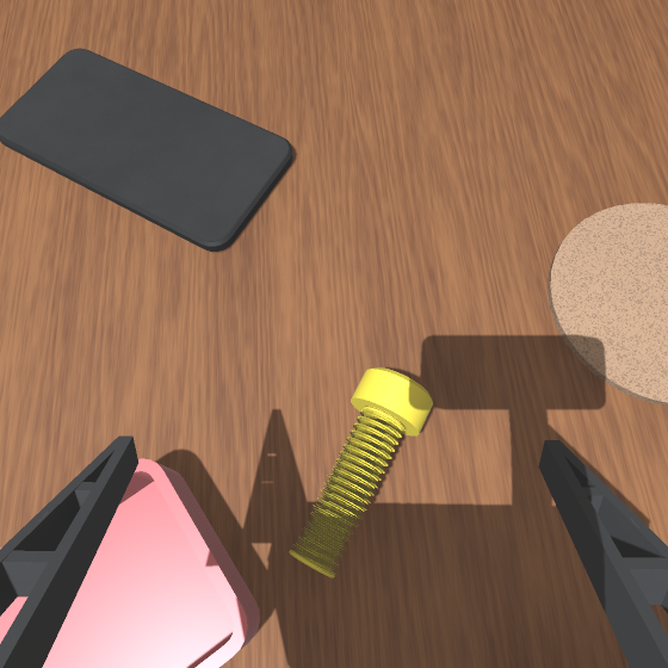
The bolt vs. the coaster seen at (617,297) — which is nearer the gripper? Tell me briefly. That's the bolt.
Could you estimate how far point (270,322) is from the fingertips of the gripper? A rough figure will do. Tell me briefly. 0.13 m away.
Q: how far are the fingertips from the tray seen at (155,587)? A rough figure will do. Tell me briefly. It's 0.12 m.
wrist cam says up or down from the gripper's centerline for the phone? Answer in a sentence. It has to go up to point at the phone.
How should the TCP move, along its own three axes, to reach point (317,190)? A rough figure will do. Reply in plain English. About 0.01 m to the left, 0.03 m up and 0.18 m forward.
